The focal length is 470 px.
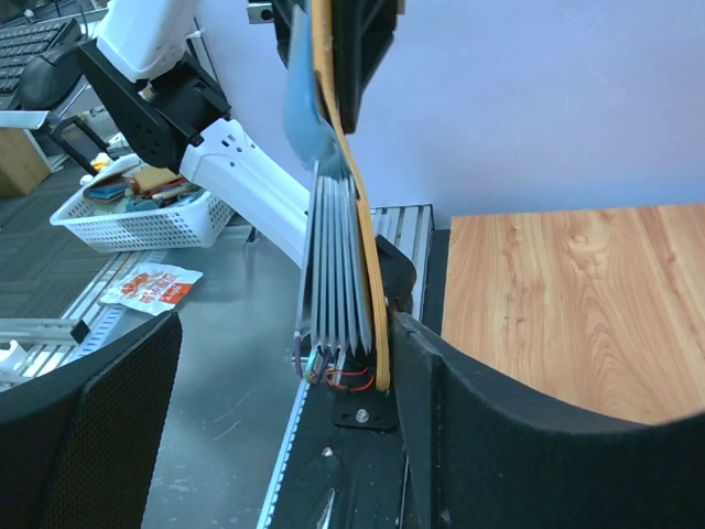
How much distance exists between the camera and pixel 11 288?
2.489 m

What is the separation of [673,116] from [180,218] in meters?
0.706

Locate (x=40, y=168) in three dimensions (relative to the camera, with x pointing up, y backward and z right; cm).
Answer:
(80.0, -365.5, -258.6)

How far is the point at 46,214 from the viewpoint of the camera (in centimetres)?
318.5

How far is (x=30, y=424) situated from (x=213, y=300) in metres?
0.663

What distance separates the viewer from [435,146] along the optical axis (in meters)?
0.716

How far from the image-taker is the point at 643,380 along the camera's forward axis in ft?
1.589

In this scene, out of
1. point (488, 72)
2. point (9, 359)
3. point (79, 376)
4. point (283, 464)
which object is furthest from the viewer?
point (9, 359)

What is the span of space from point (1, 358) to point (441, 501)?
0.823 meters

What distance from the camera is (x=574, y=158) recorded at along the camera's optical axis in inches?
27.13

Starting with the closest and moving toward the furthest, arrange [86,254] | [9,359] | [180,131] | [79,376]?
[79,376] < [180,131] < [9,359] < [86,254]

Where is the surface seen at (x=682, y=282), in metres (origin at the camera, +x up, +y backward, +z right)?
(-0.020, -0.568, 0.368)

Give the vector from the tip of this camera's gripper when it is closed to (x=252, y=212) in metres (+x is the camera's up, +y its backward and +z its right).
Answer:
(0.070, -0.306, -0.076)

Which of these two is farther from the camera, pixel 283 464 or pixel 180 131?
pixel 283 464

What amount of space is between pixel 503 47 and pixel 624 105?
0.170m

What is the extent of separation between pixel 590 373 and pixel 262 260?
1.560 feet

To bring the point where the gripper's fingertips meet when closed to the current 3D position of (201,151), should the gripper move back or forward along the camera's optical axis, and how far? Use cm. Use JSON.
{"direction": "forward", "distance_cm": 27.4}

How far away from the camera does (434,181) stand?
75.5 cm

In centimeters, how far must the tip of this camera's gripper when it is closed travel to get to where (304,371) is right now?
42.3

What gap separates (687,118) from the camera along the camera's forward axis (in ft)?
2.069

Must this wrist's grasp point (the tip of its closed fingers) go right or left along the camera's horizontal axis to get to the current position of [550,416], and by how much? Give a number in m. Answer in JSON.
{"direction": "right", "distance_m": 0.050}

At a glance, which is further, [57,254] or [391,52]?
[57,254]

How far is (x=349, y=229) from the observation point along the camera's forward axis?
0.159 m

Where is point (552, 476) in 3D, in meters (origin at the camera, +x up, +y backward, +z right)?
(-0.024, -0.055, 0.022)

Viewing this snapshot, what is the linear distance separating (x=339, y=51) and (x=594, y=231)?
57.8 centimetres

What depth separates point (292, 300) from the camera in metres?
0.670

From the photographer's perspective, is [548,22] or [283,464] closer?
[283,464]
